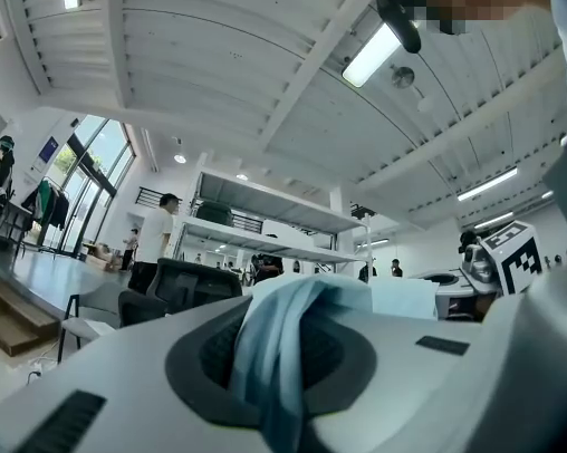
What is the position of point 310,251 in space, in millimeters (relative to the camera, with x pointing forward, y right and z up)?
(1535, 248, -229)

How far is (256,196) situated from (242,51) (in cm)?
138.7

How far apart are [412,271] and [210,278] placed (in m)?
5.890

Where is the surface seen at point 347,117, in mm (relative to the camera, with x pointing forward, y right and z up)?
(1691, 782, 1246)

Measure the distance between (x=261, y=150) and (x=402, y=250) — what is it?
5254 mm

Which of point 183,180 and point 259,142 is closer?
point 259,142

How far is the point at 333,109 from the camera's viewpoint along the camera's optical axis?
1.613m

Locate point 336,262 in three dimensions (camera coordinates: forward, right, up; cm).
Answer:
(223.0, 70.7, -48.8)

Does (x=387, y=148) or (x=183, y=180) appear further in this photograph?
(x=183, y=180)

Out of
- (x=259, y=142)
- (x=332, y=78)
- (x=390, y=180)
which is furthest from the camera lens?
(x=390, y=180)

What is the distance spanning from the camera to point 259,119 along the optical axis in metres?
1.802

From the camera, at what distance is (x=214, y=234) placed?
134.3 centimetres

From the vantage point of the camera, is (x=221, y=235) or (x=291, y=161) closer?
(x=221, y=235)

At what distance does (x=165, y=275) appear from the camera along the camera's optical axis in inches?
18.66

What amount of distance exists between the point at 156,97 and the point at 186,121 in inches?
20.28

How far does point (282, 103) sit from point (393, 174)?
2.007 m

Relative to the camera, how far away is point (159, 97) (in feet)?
4.494

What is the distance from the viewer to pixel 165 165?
6.129 m

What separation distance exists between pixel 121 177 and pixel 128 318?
689.2 centimetres

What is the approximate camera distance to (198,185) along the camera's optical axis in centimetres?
141.0

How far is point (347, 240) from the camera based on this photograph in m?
2.460

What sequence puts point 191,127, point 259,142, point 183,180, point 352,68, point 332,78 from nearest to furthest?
point 352,68, point 332,78, point 191,127, point 259,142, point 183,180

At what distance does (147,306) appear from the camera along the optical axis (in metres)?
0.402
